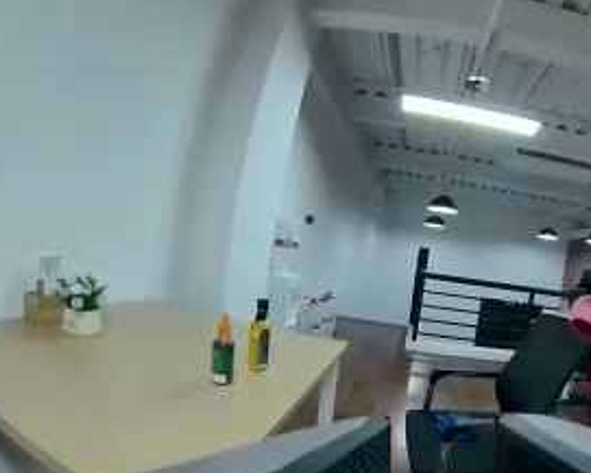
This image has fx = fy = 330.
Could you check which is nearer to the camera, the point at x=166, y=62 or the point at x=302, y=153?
The point at x=166, y=62
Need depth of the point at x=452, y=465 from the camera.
2.9 ft
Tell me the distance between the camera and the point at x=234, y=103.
6.2 ft
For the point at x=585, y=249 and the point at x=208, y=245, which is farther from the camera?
The point at x=585, y=249
